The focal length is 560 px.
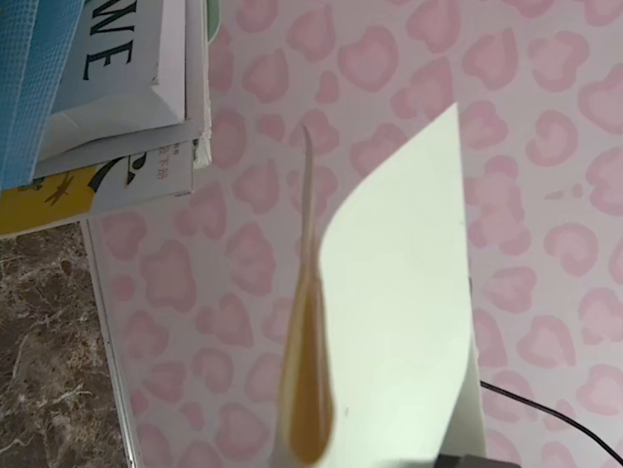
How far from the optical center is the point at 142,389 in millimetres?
765

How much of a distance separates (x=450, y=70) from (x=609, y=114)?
0.180m

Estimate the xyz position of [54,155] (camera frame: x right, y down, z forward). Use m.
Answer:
(-0.173, -0.050, 0.379)

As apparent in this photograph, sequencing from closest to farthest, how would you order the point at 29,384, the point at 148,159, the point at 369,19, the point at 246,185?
1. the point at 148,159
2. the point at 29,384
3. the point at 369,19
4. the point at 246,185

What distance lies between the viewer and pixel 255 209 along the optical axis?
71.0cm

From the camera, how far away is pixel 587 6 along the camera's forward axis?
59.0 cm

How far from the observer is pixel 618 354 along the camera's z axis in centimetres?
62.5

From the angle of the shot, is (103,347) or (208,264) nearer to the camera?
(103,347)

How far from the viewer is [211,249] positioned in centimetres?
72.9

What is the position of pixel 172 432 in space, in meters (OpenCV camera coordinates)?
(-0.186, 0.249, 0.761)

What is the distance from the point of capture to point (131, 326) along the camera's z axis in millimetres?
761

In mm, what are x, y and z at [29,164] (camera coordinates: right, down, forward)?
(-120, -28, 240)

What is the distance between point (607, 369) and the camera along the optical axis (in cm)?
62.9

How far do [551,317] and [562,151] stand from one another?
0.590 ft

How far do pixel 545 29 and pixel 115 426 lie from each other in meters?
0.646

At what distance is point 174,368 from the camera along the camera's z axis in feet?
2.472

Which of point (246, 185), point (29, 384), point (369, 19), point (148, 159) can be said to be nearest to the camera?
point (148, 159)

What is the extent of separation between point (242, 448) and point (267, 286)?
0.206 m

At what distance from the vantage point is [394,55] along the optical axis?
648mm

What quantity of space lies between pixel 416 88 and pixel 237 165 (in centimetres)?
24.0

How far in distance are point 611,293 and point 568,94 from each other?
21.6 cm
